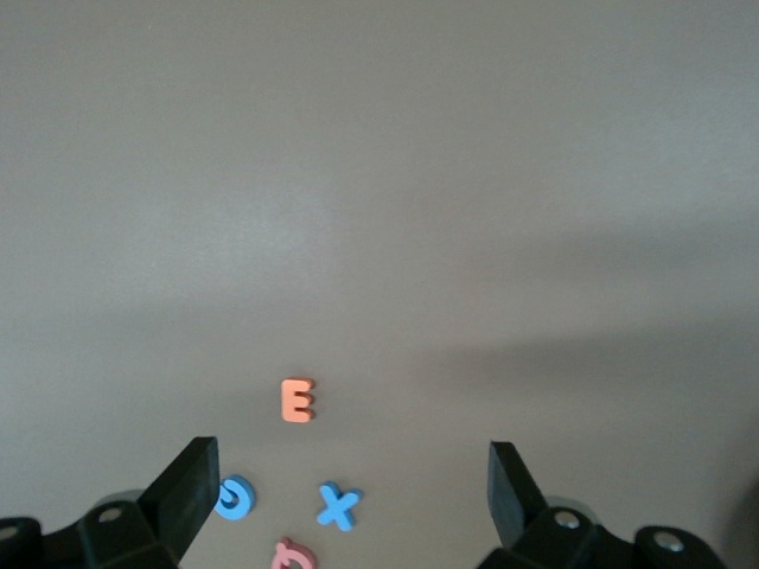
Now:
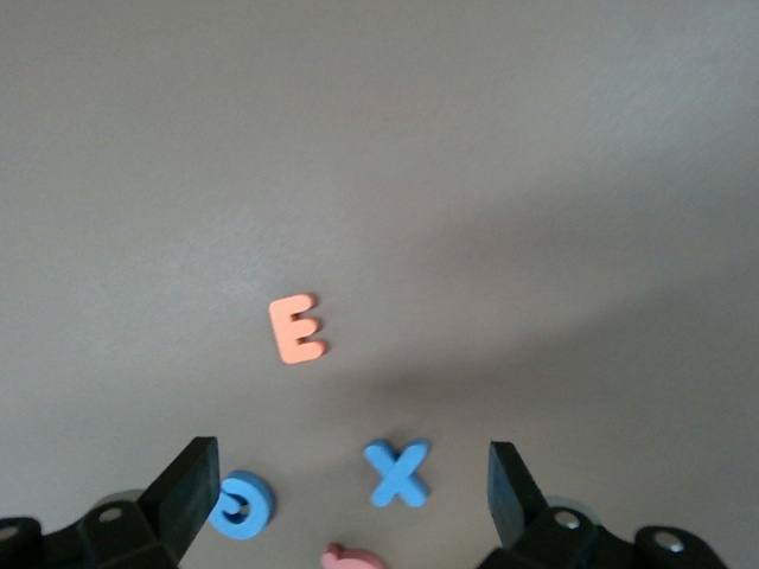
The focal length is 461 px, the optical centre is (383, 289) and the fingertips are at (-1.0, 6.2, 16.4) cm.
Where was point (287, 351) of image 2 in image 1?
[286, 413]
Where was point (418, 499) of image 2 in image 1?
[346, 526]
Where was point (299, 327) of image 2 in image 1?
[299, 400]
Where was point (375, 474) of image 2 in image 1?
[323, 503]
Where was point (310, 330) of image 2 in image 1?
[306, 404]
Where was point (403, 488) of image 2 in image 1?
[338, 517]
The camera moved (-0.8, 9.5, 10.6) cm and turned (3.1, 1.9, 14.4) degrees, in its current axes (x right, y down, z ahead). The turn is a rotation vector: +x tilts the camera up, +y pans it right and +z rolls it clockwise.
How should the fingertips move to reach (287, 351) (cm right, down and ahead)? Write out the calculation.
In image 1: (286, 413)
Lens distortion: small
Corrected for the turn = (286, 413) rotated by (-3.1, -1.9, -14.4) degrees = (306, 464)
Disparity in y = 464 − 351 = 113 px
Pixels from centre = 464 − 289 = 175 px
Depth = (focal length × move down − pixels from centre × move ahead) / disparity = (461 × 9.5 − 175 × 10.6) / 113 = (4379.5 − 1855) / 113 = 2524.5 / 113 = 22.3 cm
Right of the camera = (x − centre x) × depth / focal length = (287 − 383) × 22.3 / 461 = -4.6 cm
Down from the camera = (y − centre y) × depth / focal length = (351 − 289) × 22.3 / 461 = 3.0 cm
From the fingertips = (right, down, depth) − fingertips = (-4.6, 3.0, 22.3) − (-1.0, 6.2, 16.4) = (-3.6, -3.2, 5.9) cm
Between the fingers? no
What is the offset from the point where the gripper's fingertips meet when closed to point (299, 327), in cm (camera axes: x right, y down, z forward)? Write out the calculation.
In image 1: (299, 400)
Lens distortion: small
Corrected for the turn = (299, 400) rotated by (-3.1, -1.9, -14.4) degrees = (316, 447)
Disparity in y = 447 − 327 = 120 px
Pixels from centre = 447 − 289 = 158 px
Depth = (focal length × move down − pixels from centre × move ahead) / disparity = (461 × 9.5 − 158 × 10.6) / 120 = (4379.5 − 1674.8) / 120 = 2704.7 / 120 = 22.5 cm
Right of the camera = (x − centre x) × depth / focal length = (299 − 383) × 22.5 / 461 = -4.1 cm
Down from the camera = (y − centre y) × depth / focal length = (327 − 289) × 22.5 / 461 = 1.9 cm
From the fingertips = (right, down, depth) − fingertips = (-4.1, 1.9, 22.5) − (-1.0, 6.2, 16.4) = (-3.1, -4.3, 6.1) cm
Between the fingers? no
